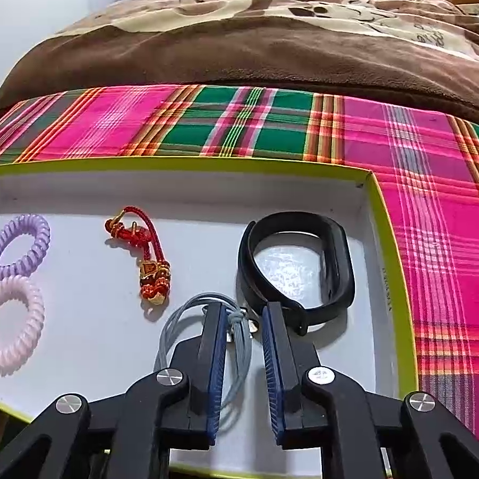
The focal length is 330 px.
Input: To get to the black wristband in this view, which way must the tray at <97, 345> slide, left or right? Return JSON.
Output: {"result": "right"}
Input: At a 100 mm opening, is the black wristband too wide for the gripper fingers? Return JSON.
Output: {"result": false}
